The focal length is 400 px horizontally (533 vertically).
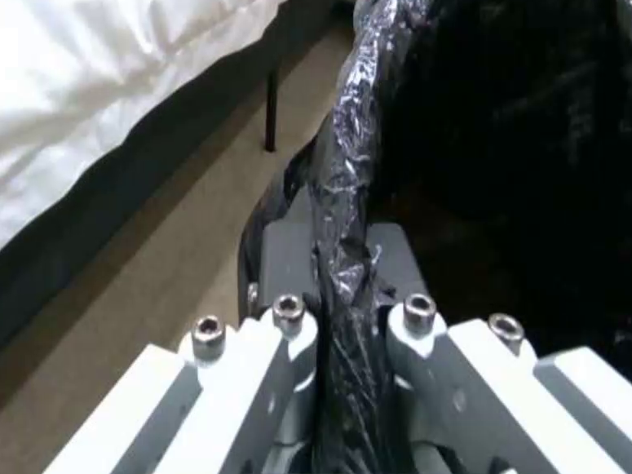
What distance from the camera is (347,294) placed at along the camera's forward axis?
0.312 feet

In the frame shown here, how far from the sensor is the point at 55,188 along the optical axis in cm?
29.9

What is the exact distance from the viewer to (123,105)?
1.155 feet

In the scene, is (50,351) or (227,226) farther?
(227,226)

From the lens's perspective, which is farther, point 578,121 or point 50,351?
point 50,351

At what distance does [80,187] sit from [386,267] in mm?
352

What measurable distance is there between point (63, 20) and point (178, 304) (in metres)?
0.442

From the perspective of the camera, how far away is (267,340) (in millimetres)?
84

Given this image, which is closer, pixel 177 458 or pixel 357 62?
pixel 177 458

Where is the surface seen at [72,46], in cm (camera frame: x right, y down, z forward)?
(-17.6, -10.3, 27.1)

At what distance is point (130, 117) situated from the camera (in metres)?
0.369

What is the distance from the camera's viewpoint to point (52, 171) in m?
0.293

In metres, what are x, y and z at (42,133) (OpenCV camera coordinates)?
(-0.196, -0.055, 0.269)

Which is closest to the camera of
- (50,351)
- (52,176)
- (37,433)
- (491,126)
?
(491,126)

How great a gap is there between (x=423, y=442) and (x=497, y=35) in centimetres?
11.4

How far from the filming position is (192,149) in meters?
0.564

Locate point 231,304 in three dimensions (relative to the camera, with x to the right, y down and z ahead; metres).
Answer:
(-0.145, 0.086, 0.673)

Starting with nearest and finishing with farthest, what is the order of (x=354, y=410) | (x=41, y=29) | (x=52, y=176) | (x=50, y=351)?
1. (x=354, y=410)
2. (x=41, y=29)
3. (x=52, y=176)
4. (x=50, y=351)

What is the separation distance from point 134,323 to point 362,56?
603 mm

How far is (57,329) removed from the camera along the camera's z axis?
0.589 metres

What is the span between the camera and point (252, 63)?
2.247 feet

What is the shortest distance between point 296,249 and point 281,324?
0.023m

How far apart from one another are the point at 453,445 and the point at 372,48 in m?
0.080
